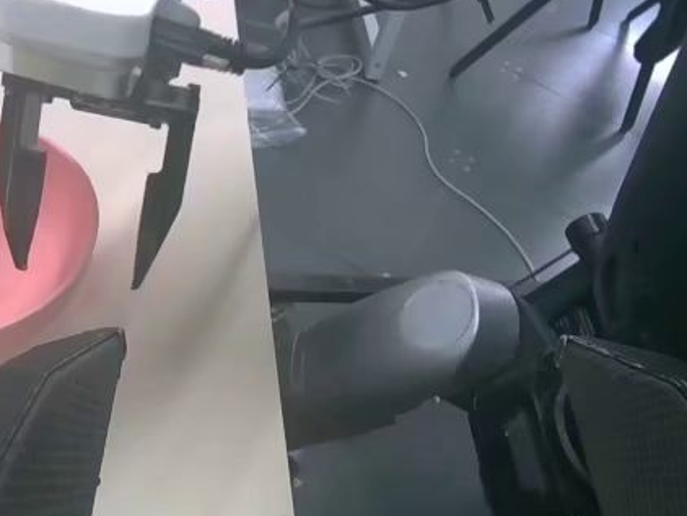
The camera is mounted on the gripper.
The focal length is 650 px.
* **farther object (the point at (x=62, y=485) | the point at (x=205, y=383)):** the point at (x=205, y=383)
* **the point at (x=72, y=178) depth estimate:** 30.3 centimeters
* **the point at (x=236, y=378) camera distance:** 31.6 centimeters
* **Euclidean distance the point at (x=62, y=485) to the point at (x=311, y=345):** 44.4 centimeters
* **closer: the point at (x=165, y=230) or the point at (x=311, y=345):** the point at (x=165, y=230)
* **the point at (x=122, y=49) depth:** 19.5 centimeters
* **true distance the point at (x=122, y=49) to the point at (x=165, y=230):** 11.0 centimeters
